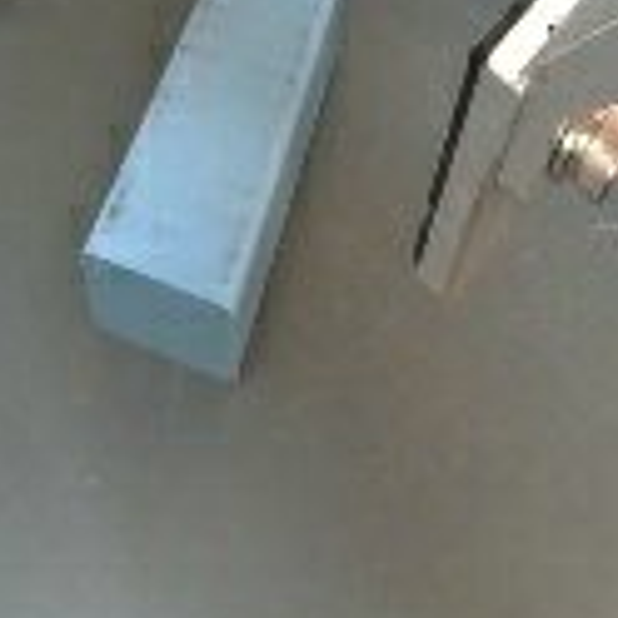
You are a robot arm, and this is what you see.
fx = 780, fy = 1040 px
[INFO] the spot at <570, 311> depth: 22 centimetres
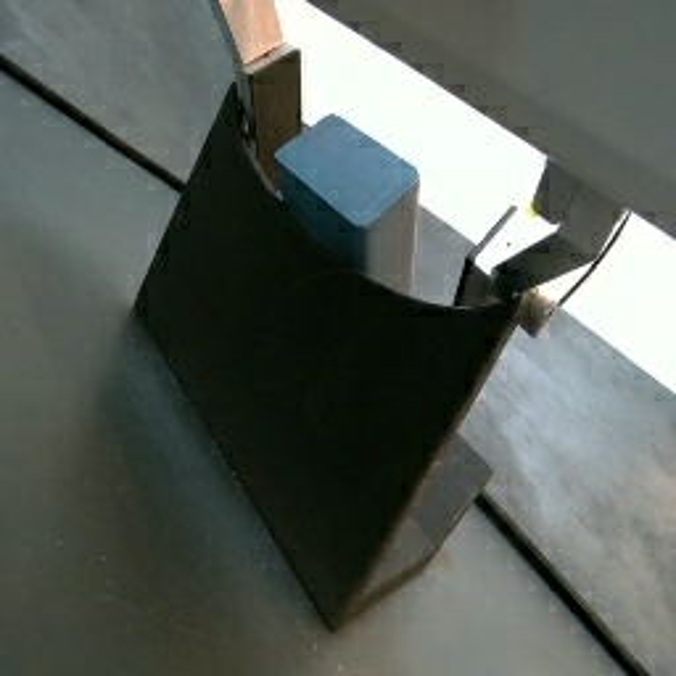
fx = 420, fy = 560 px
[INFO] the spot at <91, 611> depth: 7 centimetres
